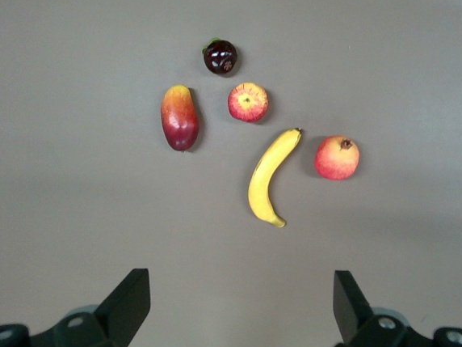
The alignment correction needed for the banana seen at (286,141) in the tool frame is 2.2 inches right and 2.9 inches up.
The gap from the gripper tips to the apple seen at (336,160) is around 15.4 inches.
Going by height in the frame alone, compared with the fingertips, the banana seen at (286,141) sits higher.
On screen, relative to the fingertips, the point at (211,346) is lower.
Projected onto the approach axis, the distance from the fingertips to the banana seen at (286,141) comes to 16.1 inches.
